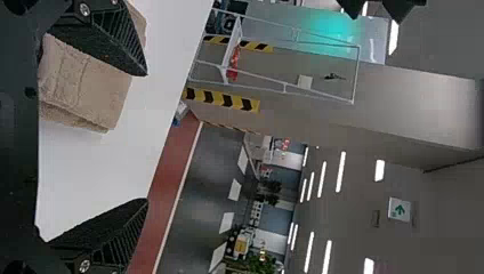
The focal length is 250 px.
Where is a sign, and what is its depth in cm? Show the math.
Location: (398, 209)
Endpoints: (388, 210), (410, 210)
Span in the image = 410 - 388 = 22 px
Actual span ≈ 23.7 cm
Depth = focal length · actual span / span in the image = 250 · 23.7 / 22 = 269.3 cm
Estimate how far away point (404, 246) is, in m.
2.85
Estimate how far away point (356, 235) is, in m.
4.41
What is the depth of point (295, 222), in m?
11.78
